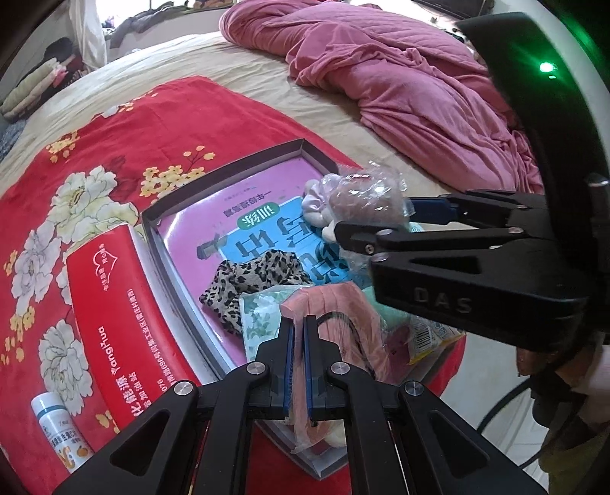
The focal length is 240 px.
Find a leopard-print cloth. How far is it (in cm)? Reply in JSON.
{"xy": [276, 267], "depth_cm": 20.0}
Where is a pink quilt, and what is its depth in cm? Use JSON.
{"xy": [420, 90], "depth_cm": 28.3}
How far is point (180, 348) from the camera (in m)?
0.121
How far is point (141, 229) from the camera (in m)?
0.232
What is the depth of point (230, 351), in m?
0.189
